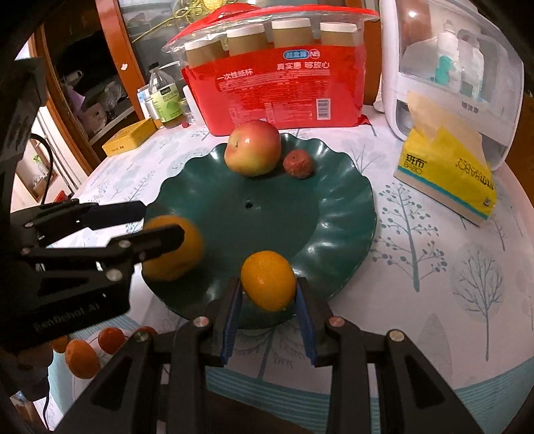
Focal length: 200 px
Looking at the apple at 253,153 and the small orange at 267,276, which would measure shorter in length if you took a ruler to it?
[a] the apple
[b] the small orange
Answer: [b]
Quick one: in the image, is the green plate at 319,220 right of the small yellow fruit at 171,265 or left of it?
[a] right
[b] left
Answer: [a]
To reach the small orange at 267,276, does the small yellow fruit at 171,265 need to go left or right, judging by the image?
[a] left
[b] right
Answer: [b]
